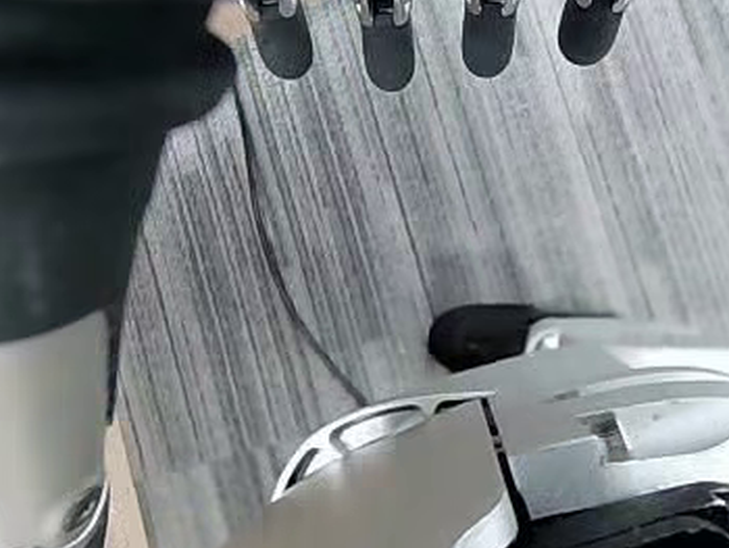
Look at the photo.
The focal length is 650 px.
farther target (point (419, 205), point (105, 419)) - Point (419, 205)
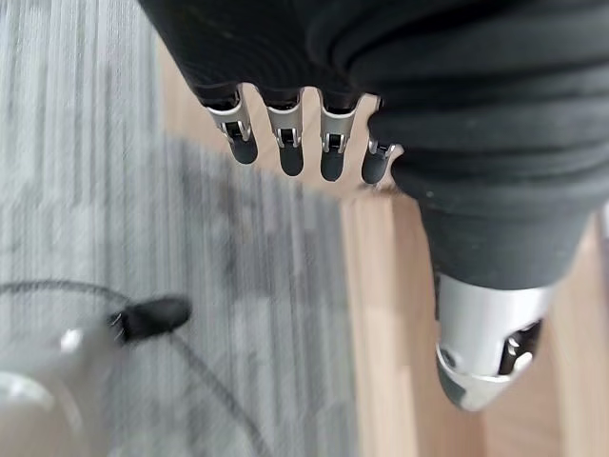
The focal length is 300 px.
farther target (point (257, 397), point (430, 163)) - Point (257, 397)
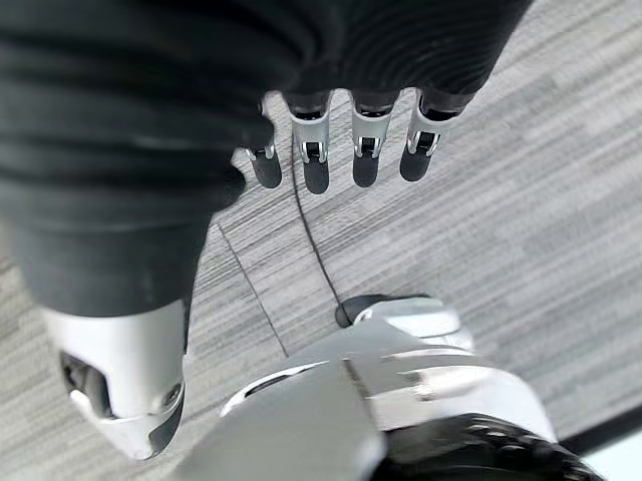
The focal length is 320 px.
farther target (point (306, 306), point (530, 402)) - Point (306, 306)
